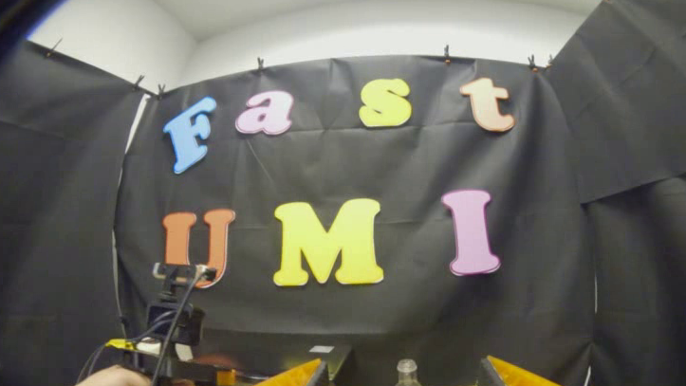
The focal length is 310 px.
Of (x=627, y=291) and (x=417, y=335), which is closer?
(x=627, y=291)

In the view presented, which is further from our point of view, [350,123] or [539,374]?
[350,123]

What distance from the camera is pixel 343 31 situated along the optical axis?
1.708m

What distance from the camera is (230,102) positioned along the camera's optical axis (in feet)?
3.853

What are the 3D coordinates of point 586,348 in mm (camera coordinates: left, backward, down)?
(-790, -629, 555)

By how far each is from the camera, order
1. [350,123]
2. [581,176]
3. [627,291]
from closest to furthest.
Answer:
[627,291]
[581,176]
[350,123]

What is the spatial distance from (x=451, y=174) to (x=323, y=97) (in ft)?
2.011

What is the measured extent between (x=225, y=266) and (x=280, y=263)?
0.209m

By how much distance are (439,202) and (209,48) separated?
2.217 metres

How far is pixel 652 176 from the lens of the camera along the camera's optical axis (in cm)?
47.1

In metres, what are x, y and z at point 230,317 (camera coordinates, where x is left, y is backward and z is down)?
(0.408, -0.914, 0.454)

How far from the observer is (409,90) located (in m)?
1.152

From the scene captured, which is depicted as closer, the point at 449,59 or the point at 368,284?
the point at 368,284

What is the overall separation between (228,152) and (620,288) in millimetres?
1414

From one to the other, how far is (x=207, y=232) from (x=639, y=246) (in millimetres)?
1363

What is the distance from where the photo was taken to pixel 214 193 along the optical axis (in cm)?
105.5

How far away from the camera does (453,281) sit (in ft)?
2.786

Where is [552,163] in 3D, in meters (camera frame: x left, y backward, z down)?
(-0.723, -0.889, -0.152)

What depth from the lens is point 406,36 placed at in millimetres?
1624

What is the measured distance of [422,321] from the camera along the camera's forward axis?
0.823 metres

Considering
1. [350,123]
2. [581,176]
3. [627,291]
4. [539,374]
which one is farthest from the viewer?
[350,123]

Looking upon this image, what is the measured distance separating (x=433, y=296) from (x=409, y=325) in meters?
0.128

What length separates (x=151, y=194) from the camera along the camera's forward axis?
1085mm
